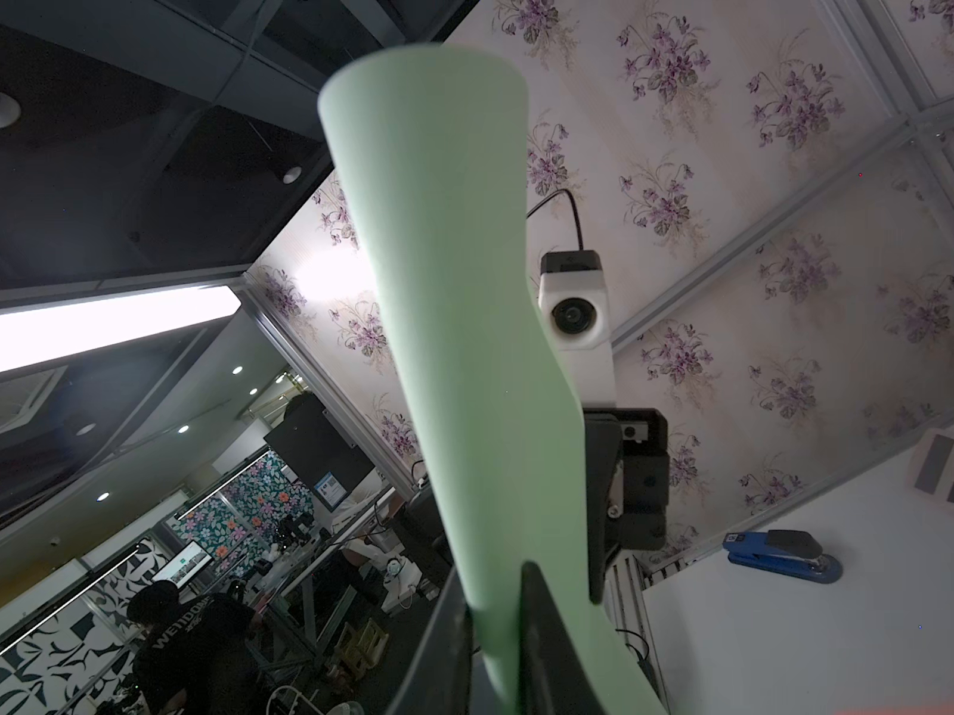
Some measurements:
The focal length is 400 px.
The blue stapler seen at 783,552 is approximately 6.6 centimeters in width.
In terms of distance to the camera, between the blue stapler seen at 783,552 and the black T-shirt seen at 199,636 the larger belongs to the black T-shirt.
